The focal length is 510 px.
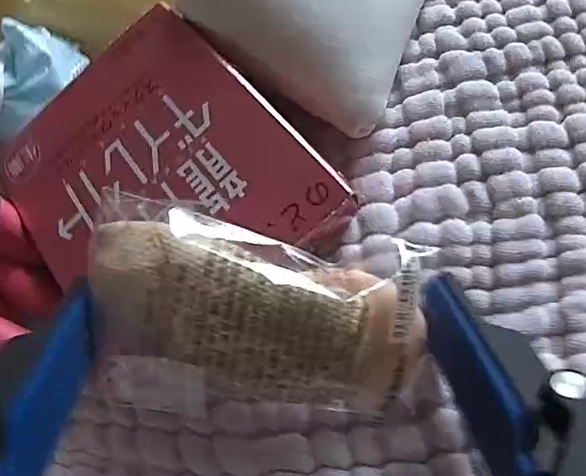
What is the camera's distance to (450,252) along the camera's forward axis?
0.133 meters

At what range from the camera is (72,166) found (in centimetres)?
14.1

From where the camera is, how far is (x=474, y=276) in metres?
0.129

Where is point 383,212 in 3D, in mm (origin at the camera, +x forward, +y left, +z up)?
(143, -26, 7)

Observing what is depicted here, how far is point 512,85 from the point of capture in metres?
0.144

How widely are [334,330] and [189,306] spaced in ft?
0.101

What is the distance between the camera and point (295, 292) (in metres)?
0.107

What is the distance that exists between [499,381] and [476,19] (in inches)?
4.99

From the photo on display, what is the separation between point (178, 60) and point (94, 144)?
0.035 meters

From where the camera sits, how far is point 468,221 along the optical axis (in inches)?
5.30

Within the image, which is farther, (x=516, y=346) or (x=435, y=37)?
(x=435, y=37)

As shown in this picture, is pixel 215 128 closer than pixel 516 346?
No

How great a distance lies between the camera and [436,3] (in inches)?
6.46

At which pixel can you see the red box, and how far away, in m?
(169, 148), 0.136 m

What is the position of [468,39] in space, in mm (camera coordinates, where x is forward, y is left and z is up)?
(156, -60, 65)

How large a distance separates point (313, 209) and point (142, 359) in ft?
0.179

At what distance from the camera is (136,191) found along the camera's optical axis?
5.33 inches

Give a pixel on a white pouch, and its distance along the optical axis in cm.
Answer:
(317, 7), 13.9 cm

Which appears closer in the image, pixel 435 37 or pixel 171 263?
pixel 171 263
